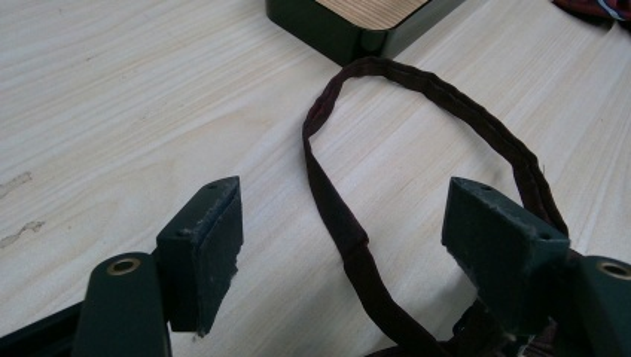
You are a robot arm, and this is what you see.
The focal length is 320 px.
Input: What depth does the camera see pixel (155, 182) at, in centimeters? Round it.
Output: Approximately 15cm
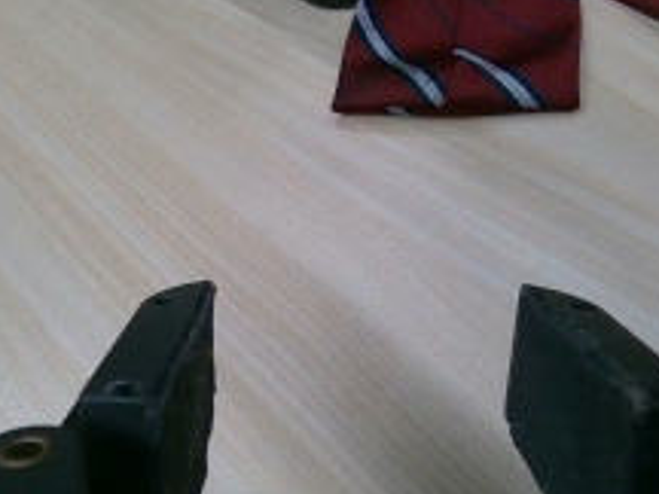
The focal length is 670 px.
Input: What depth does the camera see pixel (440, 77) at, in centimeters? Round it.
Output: Approximately 18cm
